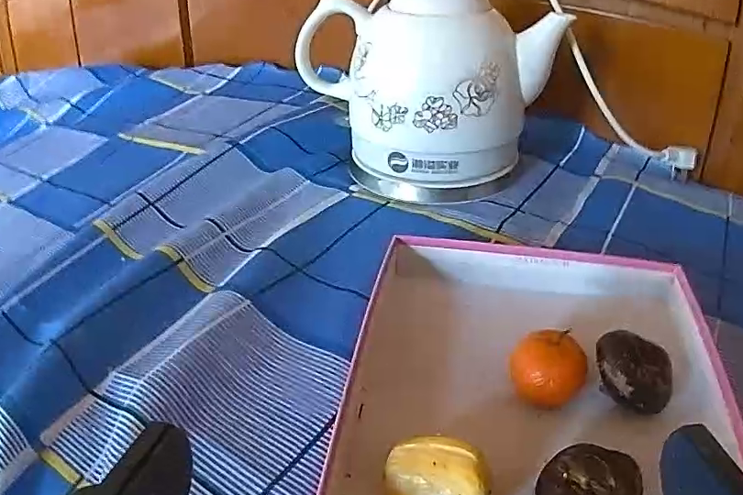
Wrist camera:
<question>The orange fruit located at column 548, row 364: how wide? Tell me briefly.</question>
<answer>3.9cm wide.</answer>
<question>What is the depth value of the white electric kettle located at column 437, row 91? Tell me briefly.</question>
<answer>Depth: 41.1cm.</answer>
